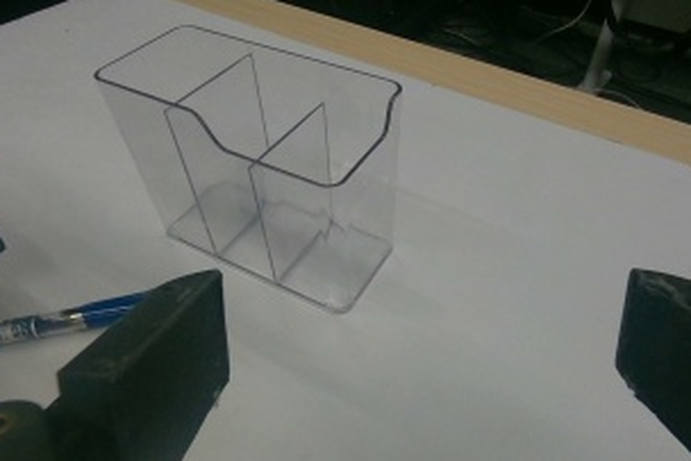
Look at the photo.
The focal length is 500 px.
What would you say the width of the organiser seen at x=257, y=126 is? The real width of the organiser seen at x=257, y=126 is roughly 136 mm.
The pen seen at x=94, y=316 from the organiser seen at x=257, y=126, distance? As the crow flies, the pen seen at x=94, y=316 to the organiser seen at x=257, y=126 is 128 mm.
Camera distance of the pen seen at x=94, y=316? In this image, the depth of the pen seen at x=94, y=316 is roughly 245 mm.
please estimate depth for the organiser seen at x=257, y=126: The photo places the organiser seen at x=257, y=126 at a depth of 264 mm.
